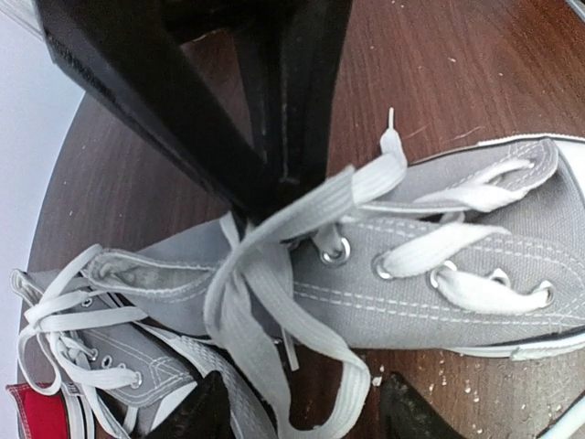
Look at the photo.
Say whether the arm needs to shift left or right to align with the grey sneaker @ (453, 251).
right
